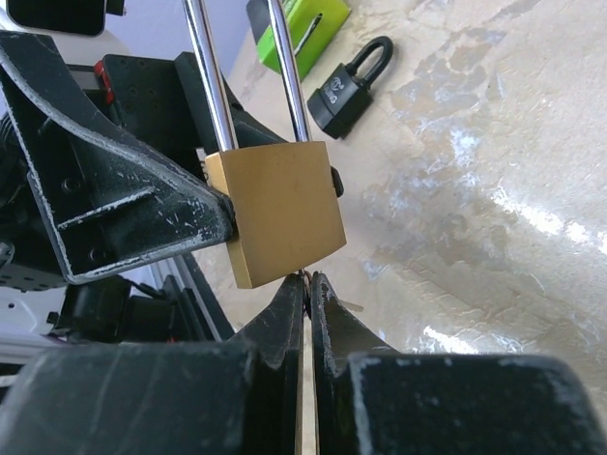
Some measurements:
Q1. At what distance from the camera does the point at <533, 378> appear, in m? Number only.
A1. 0.031

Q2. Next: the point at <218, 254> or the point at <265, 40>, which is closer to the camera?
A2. point at <265, 40>

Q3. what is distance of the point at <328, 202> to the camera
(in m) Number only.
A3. 0.153

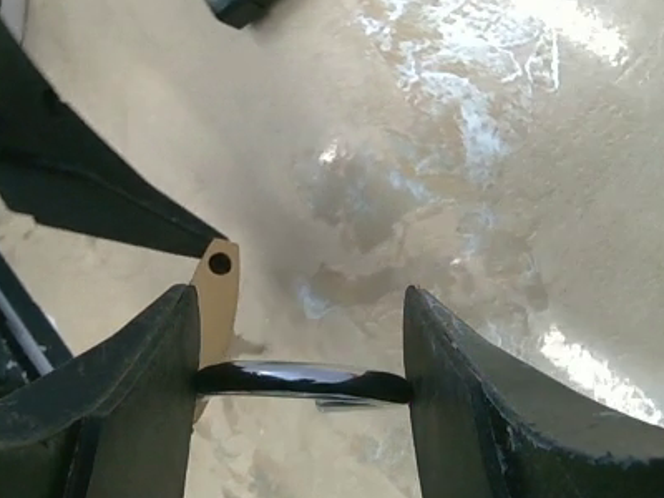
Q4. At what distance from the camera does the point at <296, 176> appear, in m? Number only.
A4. 0.293

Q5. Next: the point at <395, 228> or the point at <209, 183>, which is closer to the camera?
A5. point at <395, 228>

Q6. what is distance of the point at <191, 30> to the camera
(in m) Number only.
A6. 0.324

